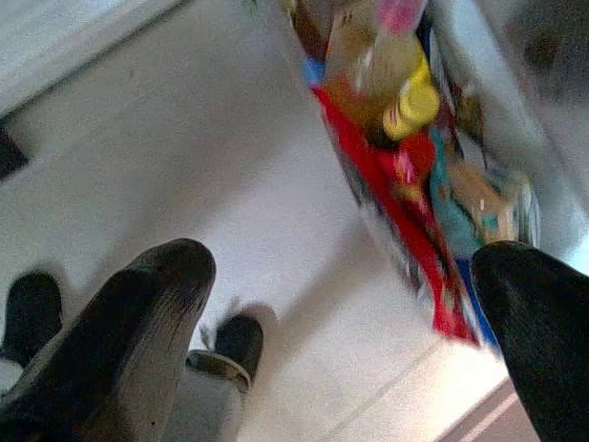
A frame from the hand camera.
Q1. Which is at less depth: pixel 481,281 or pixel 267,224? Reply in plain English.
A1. From the camera's viewpoint, the closer of pixel 481,281 and pixel 267,224 is pixel 481,281.

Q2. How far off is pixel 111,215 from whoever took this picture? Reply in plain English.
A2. The depth of pixel 111,215 is 24.4 in.

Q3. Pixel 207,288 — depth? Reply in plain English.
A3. Pixel 207,288 appears at a camera distance of 4.1 in.

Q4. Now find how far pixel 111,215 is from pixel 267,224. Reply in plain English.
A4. The actual distance between pixel 267,224 and pixel 111,215 is close to 8.8 in.

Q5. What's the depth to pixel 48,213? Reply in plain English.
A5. Pixel 48,213 lies at roughly 24.1 in from the camera.

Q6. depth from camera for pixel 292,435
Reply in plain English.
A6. Pixel 292,435 appears at a camera distance of 25.1 in.

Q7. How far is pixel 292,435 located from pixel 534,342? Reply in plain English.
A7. The distance from pixel 292,435 to pixel 534,342 is 25.1 in.

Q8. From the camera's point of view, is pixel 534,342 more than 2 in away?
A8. yes

